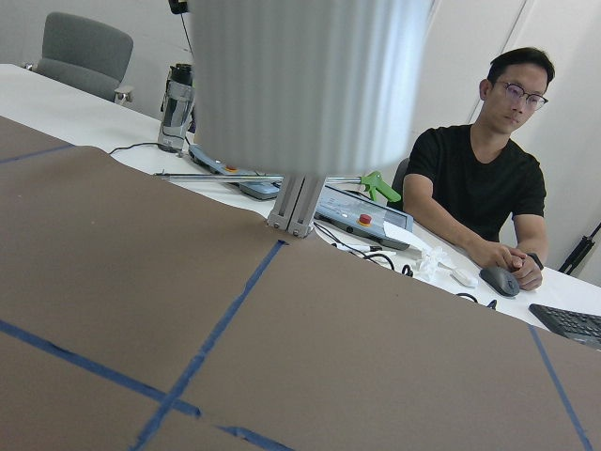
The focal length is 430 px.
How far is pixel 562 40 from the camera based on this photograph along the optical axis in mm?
2164

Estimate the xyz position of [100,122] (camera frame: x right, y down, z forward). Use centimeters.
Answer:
(-56.7, -28.7, 122.6)

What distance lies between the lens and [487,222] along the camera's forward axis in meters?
1.46

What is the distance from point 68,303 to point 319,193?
1.198 ft

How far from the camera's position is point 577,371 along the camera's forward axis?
0.59 metres

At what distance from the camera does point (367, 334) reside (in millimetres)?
506

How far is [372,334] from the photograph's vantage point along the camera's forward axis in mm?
509

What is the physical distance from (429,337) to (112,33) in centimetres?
231.9

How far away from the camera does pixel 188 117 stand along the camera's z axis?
115.7 cm

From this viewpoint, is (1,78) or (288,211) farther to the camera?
(1,78)

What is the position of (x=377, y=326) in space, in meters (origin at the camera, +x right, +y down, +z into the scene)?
(0.093, 0.125, 0.530)

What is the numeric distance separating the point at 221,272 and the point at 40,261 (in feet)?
0.62

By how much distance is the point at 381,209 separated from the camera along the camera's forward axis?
120.7cm

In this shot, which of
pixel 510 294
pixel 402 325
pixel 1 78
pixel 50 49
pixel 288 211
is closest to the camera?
pixel 402 325

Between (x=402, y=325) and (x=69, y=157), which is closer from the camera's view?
(x=402, y=325)

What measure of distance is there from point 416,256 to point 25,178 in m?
0.82

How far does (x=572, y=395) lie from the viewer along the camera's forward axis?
0.53 metres

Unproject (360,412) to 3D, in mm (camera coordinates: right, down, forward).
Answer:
(52, 169, 390)

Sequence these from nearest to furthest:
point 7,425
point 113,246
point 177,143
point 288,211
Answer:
point 7,425, point 113,246, point 288,211, point 177,143

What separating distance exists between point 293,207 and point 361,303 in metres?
0.18

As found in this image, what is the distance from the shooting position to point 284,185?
0.65 meters

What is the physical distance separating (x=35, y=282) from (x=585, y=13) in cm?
260.1

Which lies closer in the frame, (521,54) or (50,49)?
(521,54)
